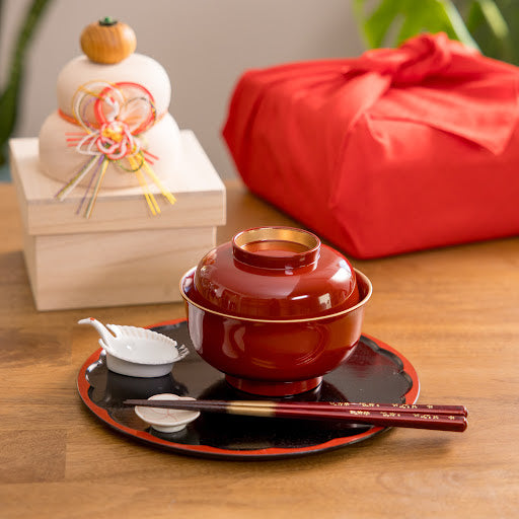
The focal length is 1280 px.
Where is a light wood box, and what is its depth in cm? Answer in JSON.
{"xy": [115, 233], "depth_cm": 102.8}
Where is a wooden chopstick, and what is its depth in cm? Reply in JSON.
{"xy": [334, 412], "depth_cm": 81.8}
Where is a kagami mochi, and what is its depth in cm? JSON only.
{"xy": [110, 118], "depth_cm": 99.4}
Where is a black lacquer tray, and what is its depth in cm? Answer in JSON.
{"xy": [247, 432], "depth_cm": 81.6}
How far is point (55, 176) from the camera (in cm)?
102.3
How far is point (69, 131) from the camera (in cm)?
100.5
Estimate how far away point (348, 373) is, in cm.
89.3
